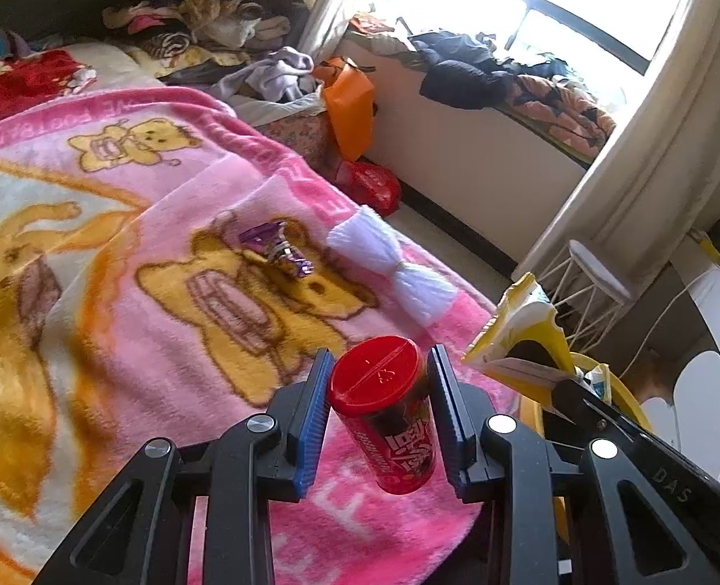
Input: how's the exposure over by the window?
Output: blown out, very bright daylight
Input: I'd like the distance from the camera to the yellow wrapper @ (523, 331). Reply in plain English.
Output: The photo places the yellow wrapper @ (523, 331) at a depth of 0.178 m.
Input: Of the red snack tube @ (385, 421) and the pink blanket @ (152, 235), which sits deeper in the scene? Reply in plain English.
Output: Between the red snack tube @ (385, 421) and the pink blanket @ (152, 235), the greater distance from the camera belongs to the pink blanket.
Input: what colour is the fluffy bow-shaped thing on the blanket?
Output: The fluffy bow-shaped thing is white.
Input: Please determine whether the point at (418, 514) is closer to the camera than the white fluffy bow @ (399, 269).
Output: Yes
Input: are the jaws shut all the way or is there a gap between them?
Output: The gripper is partly open, with a gap between the jaws and a container in it.
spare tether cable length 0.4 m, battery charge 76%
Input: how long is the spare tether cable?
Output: The spare tether cable is 0.4 m long.
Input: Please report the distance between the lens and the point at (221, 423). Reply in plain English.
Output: The z-distance from the camera to the point at (221, 423) is 0.207 m.
